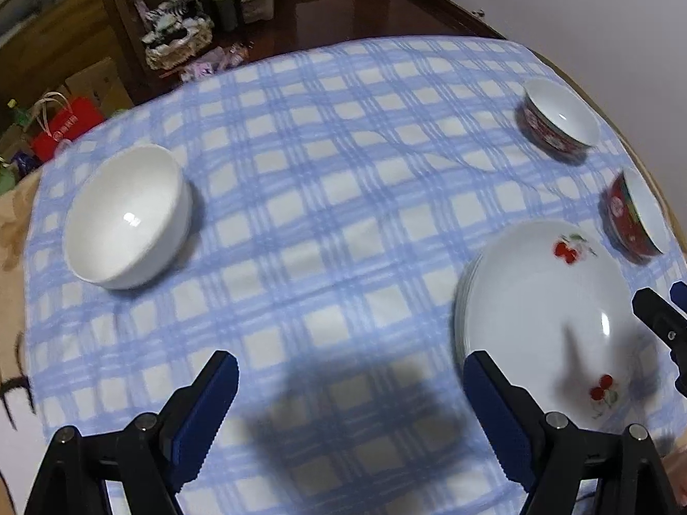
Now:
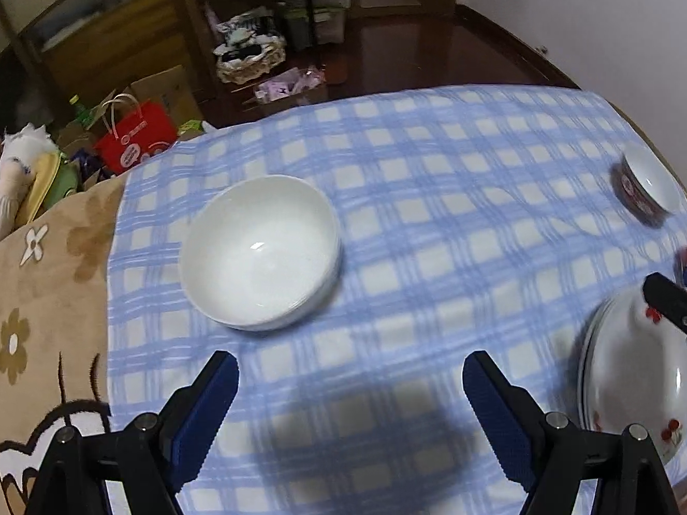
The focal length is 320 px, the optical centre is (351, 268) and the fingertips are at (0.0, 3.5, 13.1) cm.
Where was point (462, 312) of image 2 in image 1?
[309, 256]
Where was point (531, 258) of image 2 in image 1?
[395, 194]
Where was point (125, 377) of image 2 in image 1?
[36, 348]
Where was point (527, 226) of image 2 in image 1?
[395, 163]
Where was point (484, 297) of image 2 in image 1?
[333, 239]
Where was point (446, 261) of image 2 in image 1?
[297, 207]
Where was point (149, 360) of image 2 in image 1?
[53, 330]
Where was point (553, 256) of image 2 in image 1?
[424, 192]
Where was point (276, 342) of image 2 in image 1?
[143, 298]
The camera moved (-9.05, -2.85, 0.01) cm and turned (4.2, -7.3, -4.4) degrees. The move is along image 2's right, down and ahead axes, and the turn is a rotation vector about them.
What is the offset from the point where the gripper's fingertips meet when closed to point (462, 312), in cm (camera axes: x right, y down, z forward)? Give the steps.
Same point in image 1: (309, 256)
Lens distortion: small
Without the rotation = (309, 256) rotated by (-4.2, 7.3, 4.4) degrees = (350, 278)
Disparity in x = 350 - 462 = -112 px
Pixels from centre = 350 - 351 = -1 px
Depth = (focal length × move right - pixels from centre × move ahead) / disparity = (320 × (-9.05) - (-1) × 0.01) / (-112) = (-2896 - (-0.01)) / (-112) = -2895.99 / (-112) = 25.9 cm
Right of the camera ≈ 9.4 cm
Down from the camera ≈ 3.7 cm
Offset = (right, down, depth) - fingertips = (9.4, 3.7, 25.9) - (0.0, 3.5, 13.1) = (9.4, 0.2, 12.8) cm
If I closed now, would that point be between the fingertips? no
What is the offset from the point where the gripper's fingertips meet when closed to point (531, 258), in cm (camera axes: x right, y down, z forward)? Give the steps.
Same point in image 1: (395, 194)
Lens distortion: too large to triangulate
Estimated depth ≈ 26.0 cm
Right of the camera ≈ 16.5 cm
Down from the camera ≈ -1.0 cm
Offset = (right, down, depth) - fingertips = (16.5, -1.0, 26.0) - (0.0, 3.5, 13.1) = (16.5, -4.5, 12.9) cm
If I closed now, would that point be between the fingertips? no
